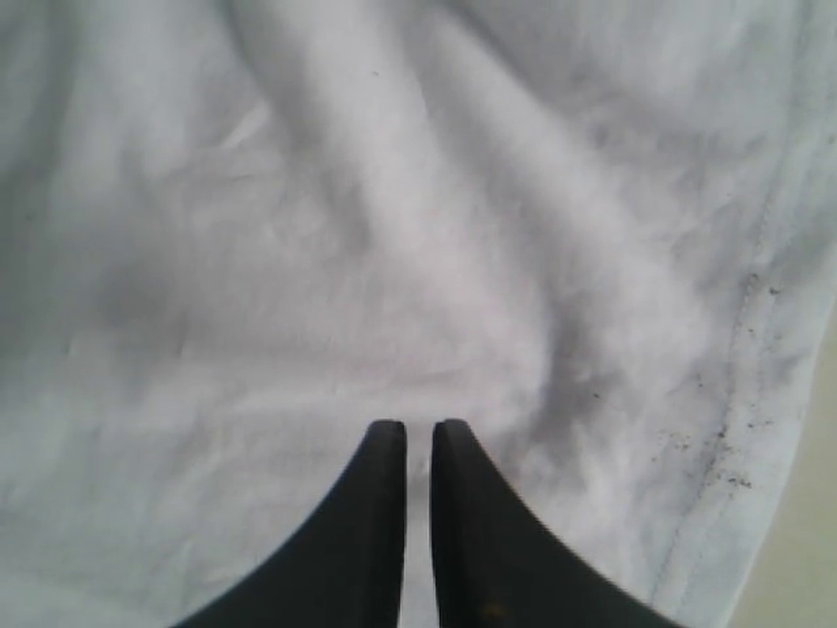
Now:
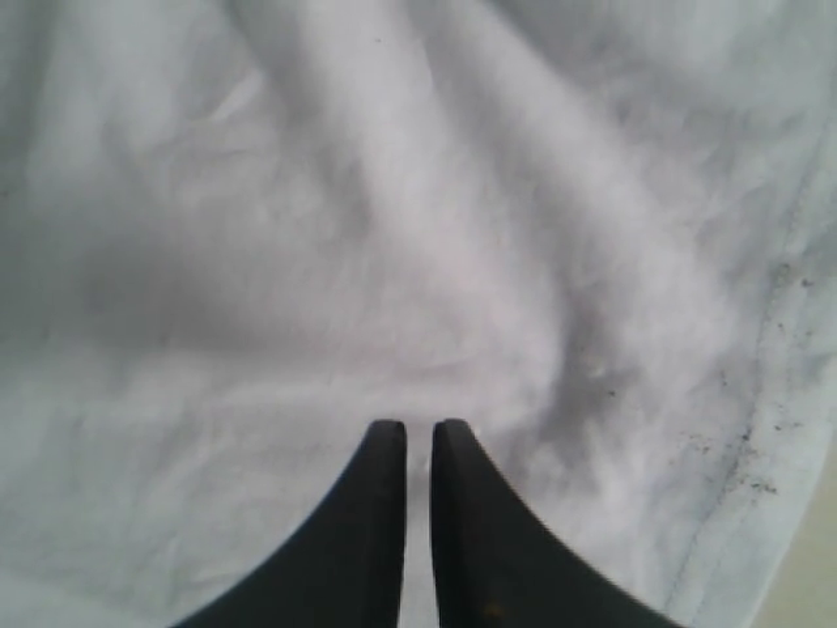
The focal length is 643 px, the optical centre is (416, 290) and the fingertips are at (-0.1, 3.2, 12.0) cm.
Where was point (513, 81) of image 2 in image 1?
[500, 110]
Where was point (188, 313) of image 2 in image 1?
[199, 327]
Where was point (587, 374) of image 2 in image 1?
[574, 378]
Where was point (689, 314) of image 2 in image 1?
[667, 321]
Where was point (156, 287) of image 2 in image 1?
[168, 303]
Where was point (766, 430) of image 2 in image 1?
[740, 428]
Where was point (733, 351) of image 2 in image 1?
[707, 355]
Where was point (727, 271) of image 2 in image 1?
[701, 281]
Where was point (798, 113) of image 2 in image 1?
[760, 136]
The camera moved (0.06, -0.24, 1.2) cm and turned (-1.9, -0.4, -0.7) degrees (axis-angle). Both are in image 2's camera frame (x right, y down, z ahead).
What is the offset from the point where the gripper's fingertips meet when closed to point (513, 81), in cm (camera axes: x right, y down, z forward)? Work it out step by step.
In image 1: (500, 110)
Lens distortion: small
With the camera's turn undone = (500, 110) rotated by (1.9, 0.4, 0.7) degrees = (508, 88)
Parallax in y = 88 - 81 = 7 px, too small to triangulate
Depth by eye: about 15.6 cm
Right of the camera = (x - centre x) * depth / focal length = (513 - 416) * 15.6 / 643 = 2.4 cm
Down from the camera = (y - centre y) * depth / focal length = (81 - 290) * 15.6 / 643 = -5.1 cm
Offset = (right, down, depth) - fingertips = (2.4, -5.1, 15.6) - (-0.1, 3.2, 12.0) = (2.5, -8.3, 3.6) cm
Between the fingers? no
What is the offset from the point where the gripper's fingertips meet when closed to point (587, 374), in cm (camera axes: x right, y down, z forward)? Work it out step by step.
In image 1: (574, 378)
Lens distortion: small
With the camera's turn undone = (574, 378) rotated by (1.9, 0.4, 0.7) degrees = (577, 358)
Parallax in y = 358 - 374 = -16 px
Pixels from centre = 358 - 290 = 68 px
Depth = (focal length * move down - pixels from centre * move ahead) / parallax = (643 * (-0.24) - 68 * 1.2) / (-16) = (-154.32 - 81.6) / (-16) = -235.92 / (-16) = 14.7 cm
Right of the camera = (x - centre x) * depth / focal length = (587 - 416) * 14.7 / 643 = 3.9 cm
Down from the camera = (y - centre y) * depth / focal length = (374 - 290) * 14.7 / 643 = 1.9 cm
Offset = (right, down, depth) - fingertips = (3.9, 1.9, 14.7) - (-0.1, 3.2, 12.0) = (4.0, -1.3, 2.7) cm
Between the fingers? no
